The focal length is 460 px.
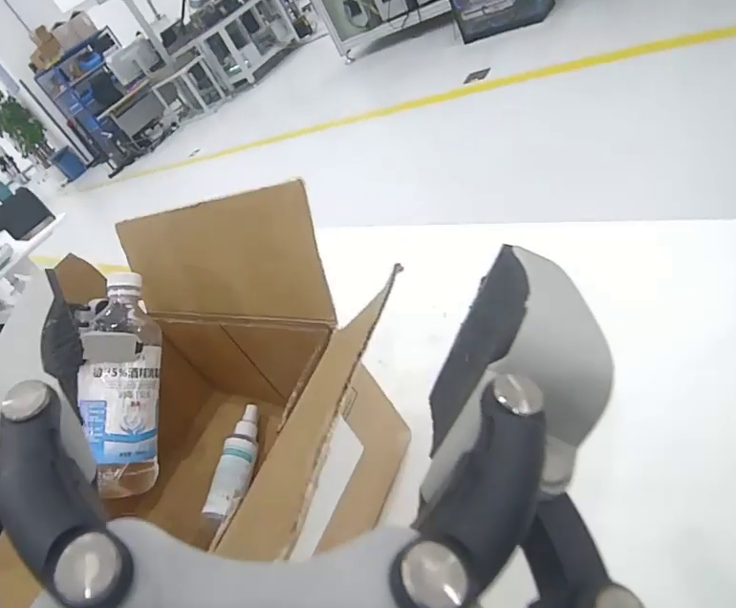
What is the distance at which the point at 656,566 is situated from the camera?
0.34 meters

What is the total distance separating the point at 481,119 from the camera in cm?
212.1

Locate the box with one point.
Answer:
(250, 250)

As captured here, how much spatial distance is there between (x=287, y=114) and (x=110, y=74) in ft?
10.71

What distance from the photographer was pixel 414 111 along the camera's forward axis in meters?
2.49

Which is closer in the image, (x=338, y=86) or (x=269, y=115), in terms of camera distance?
(x=338, y=86)

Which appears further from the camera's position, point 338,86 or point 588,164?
point 338,86

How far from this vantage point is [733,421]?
377mm

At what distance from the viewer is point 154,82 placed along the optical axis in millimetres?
4976

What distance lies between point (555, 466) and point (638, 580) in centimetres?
31.9

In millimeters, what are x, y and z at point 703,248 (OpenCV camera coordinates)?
(311, -52, 482)

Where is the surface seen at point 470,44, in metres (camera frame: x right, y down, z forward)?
(0.609, -1.550, 2.779)

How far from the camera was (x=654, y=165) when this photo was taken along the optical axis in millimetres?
1479

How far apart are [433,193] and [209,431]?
1.53 meters

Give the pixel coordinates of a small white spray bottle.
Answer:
(235,461)

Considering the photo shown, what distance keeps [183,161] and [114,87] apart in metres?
2.19

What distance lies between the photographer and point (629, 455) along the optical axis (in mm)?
390

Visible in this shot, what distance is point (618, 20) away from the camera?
7.192 feet
